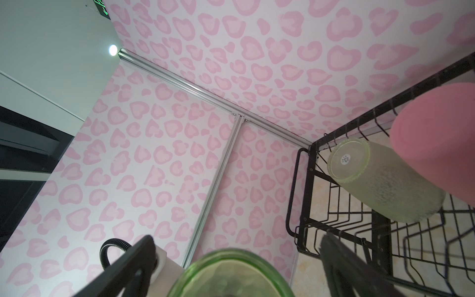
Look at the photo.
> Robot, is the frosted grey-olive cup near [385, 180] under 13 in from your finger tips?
Yes.
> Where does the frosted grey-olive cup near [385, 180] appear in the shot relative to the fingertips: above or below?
Above.
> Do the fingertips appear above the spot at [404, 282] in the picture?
Yes.
